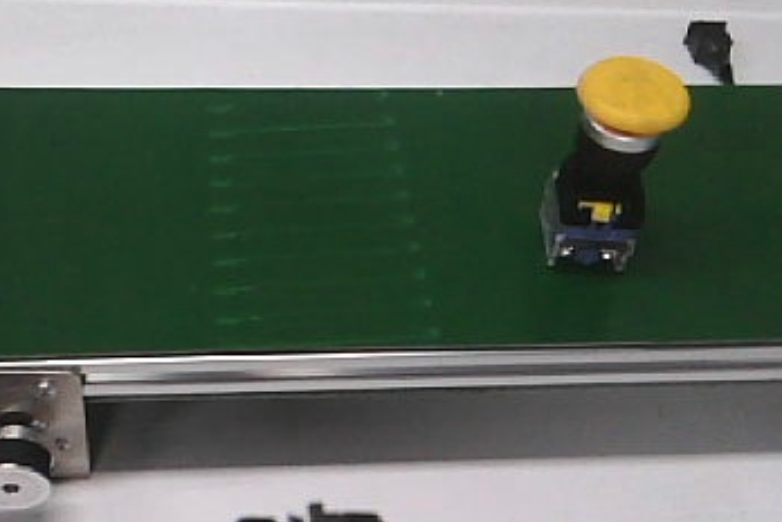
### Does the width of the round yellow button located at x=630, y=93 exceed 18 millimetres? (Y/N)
Y

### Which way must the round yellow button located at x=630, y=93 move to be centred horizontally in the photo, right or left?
left

